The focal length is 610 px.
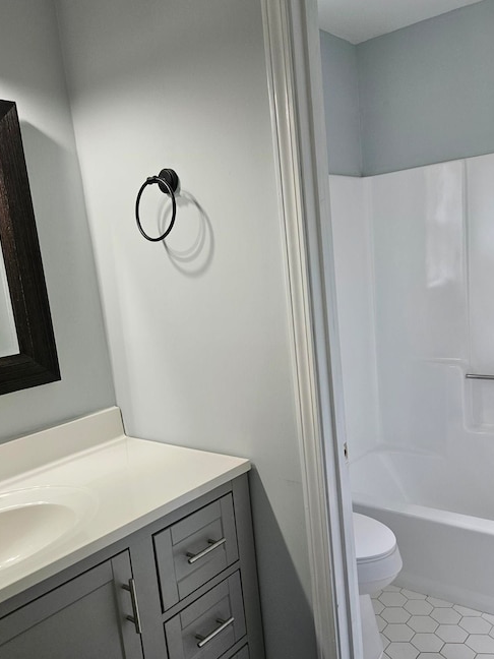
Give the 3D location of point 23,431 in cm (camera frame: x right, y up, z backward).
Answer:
(-65, -30, -177)

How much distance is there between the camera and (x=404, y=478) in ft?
10.3

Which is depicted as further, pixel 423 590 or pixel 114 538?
pixel 423 590

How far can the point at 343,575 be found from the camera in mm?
1563

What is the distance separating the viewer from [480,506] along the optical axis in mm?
2933

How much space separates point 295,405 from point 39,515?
27.3 inches

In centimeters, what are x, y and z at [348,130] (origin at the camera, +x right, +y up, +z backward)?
(48, 94, -300)

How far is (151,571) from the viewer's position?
139cm

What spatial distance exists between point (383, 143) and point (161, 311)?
1.76 m

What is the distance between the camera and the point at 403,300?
310 cm

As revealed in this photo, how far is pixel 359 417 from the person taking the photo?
3.13 metres

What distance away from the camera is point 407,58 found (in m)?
2.93

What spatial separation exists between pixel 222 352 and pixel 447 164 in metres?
1.75

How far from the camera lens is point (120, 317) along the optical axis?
1.91m

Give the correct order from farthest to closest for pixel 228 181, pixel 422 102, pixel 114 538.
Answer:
pixel 422 102
pixel 228 181
pixel 114 538

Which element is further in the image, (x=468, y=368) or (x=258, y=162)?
(x=468, y=368)

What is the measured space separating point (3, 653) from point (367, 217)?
2.56m

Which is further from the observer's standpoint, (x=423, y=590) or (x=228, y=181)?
(x=423, y=590)

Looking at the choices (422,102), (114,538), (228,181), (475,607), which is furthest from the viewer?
(422,102)

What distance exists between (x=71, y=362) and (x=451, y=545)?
62.0 inches

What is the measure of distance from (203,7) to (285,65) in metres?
0.30

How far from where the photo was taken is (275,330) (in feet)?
5.07

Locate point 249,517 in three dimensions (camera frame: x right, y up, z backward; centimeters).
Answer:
(1, -52, -166)
